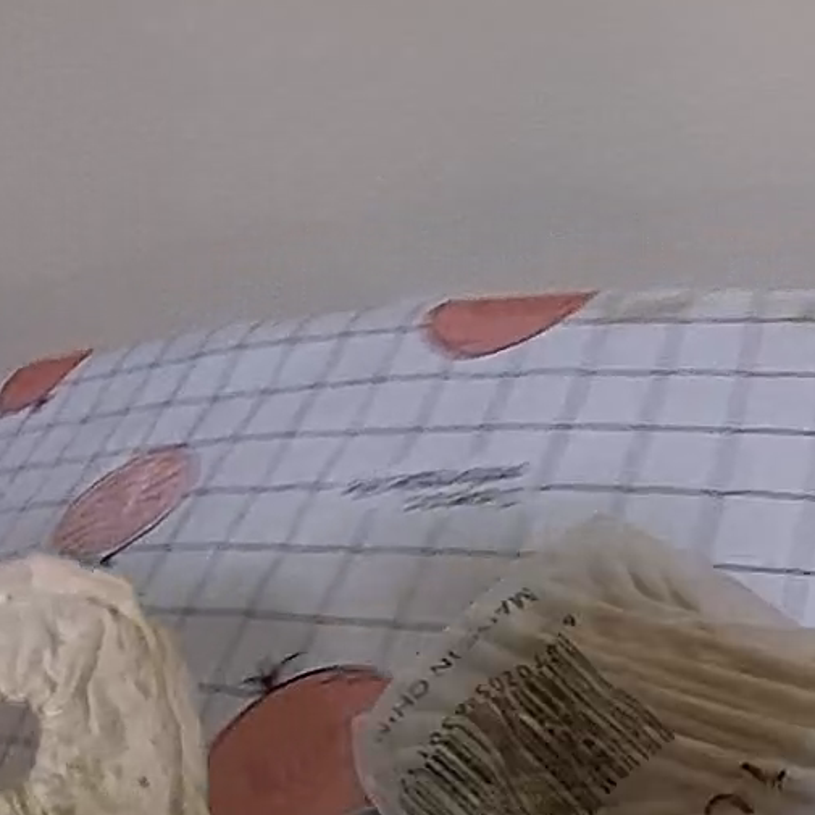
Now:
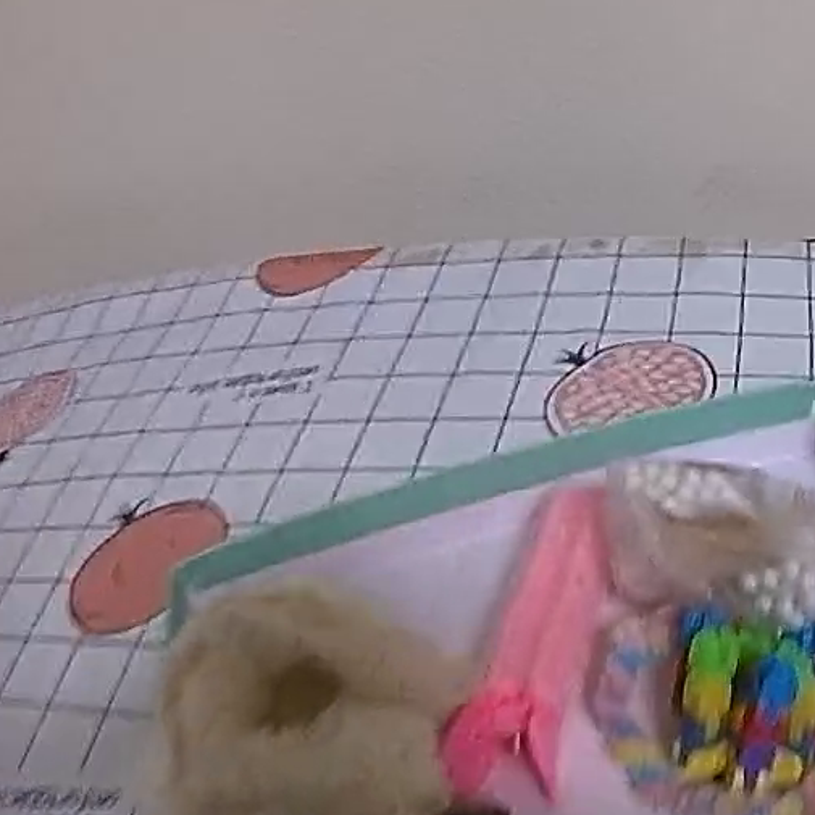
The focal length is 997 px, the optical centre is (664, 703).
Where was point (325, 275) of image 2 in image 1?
[519, 329]
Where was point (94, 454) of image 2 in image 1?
[222, 575]
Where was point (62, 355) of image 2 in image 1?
[180, 423]
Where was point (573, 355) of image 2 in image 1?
out of view
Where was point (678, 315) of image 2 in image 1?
out of view
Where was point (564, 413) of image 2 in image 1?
out of view
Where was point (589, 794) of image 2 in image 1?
out of view
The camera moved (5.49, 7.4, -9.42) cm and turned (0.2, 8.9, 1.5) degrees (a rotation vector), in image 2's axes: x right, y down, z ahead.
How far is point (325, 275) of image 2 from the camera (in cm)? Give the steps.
Match in image 1: (519, 329)
Lens distortion: too large to triangulate
Estimated depth ≈ 45.0 cm
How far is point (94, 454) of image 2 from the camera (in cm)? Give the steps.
Match in image 1: (222, 575)
Lens distortion: too large to triangulate
Estimated depth ≈ 38.8 cm
